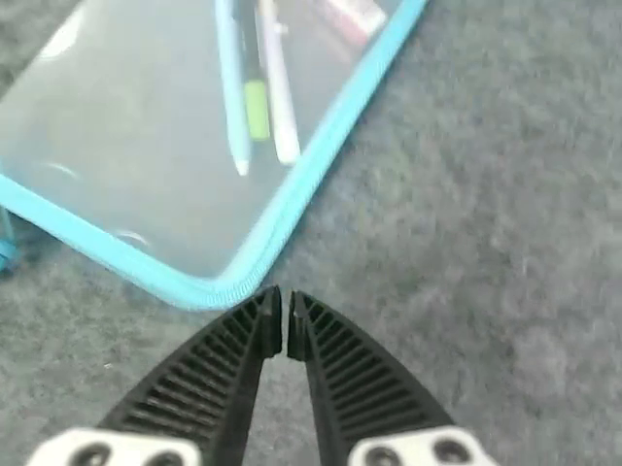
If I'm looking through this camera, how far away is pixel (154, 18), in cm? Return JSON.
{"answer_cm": 21.1}
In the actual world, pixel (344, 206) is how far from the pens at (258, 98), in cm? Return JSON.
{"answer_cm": 6.8}
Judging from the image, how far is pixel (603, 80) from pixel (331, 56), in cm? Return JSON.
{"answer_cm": 15.9}
